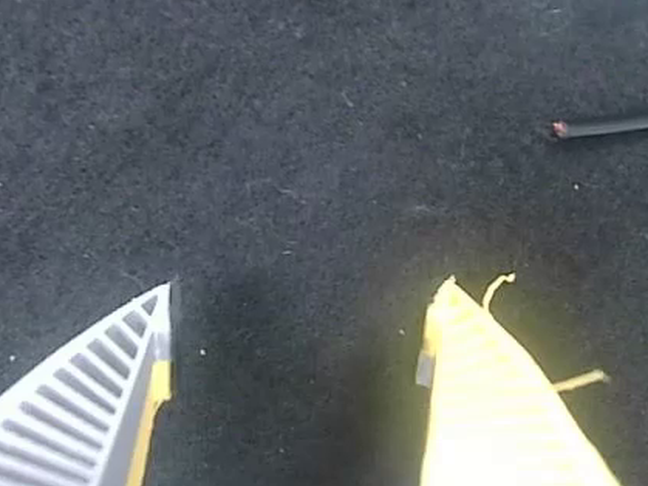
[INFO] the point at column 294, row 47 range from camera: 137 mm
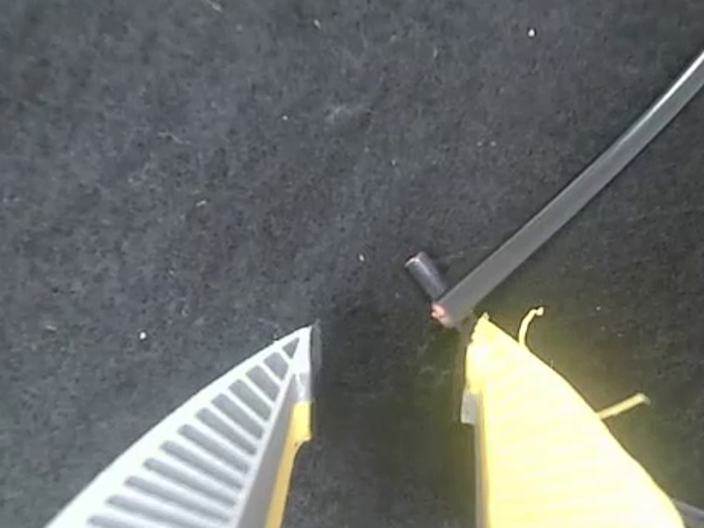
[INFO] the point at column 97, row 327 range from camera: 127 mm
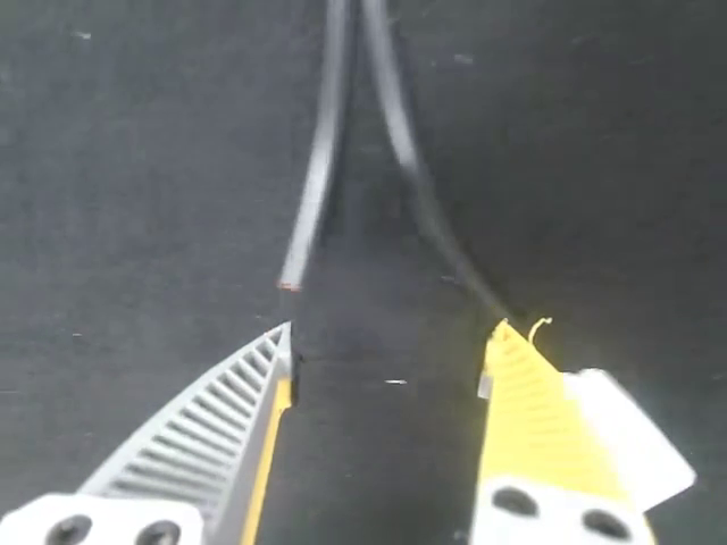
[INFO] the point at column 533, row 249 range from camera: 157 mm
